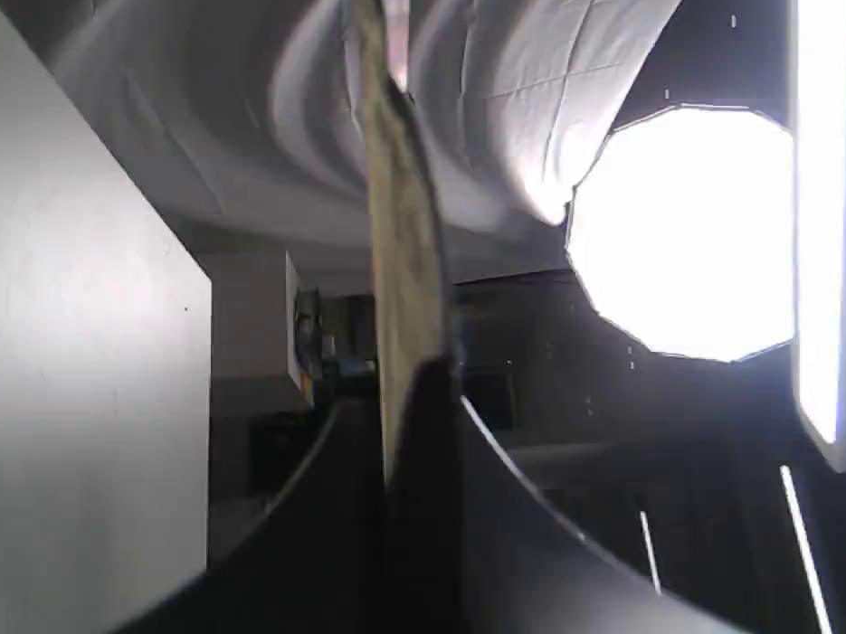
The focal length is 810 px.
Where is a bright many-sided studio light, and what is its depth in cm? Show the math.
Pixel: (681, 221)
Edges: (680, 107), (680, 354)
Apparent span = 354 − 107 = 247 px
Real span ≈ 84.0 cm
Distance = focal length × real span / apparent span = 810 × 84.0 / 247 = 275.5 cm
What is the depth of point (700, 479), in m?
5.289
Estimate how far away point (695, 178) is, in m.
2.750
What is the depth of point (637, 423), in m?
5.871
